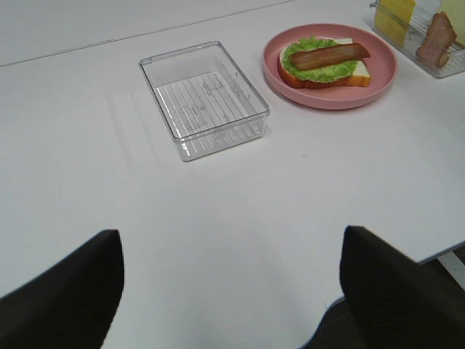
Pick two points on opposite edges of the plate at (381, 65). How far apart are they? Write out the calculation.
Actual size ≈ 20.3 cm
Opposite edges: (264, 66), (397, 66)
Size in pixels = 397 - 264 = 133 px
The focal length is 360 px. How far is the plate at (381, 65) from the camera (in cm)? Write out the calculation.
Depth = focal length × actual size / size in pixels = 360 × 20.3 / 133 = 54.9 cm
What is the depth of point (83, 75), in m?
0.607
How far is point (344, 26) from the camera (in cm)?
62.7
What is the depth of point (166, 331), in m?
0.336
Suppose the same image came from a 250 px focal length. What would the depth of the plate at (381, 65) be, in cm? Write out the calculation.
Depth = focal length × actual size / size in pixels = 250 × 20.3 / 133 = 38.2 cm
